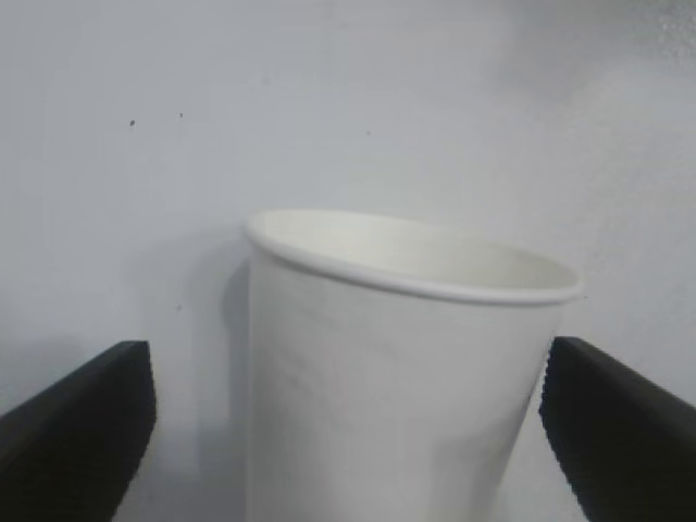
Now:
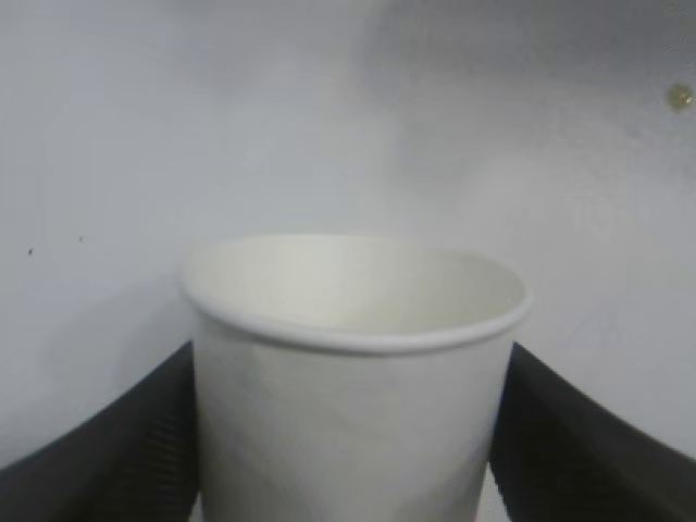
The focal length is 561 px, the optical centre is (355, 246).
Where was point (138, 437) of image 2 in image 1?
on the gripper
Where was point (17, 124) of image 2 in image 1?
out of view
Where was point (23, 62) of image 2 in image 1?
out of view
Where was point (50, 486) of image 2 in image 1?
on the gripper
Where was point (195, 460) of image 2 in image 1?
on the gripper
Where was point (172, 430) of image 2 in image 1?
on the gripper
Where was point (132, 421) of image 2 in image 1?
on the gripper
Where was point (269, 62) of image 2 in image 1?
out of view
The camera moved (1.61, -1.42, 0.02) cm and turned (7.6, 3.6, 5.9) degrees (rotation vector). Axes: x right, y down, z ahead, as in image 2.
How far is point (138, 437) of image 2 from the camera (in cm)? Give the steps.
In image 1: it moves with the camera, so can't triangulate
Depth by eye ≈ 8.1 cm
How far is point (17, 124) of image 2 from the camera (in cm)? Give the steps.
In image 1: out of view, so can't triangulate
Depth by eye ≈ 15.4 cm
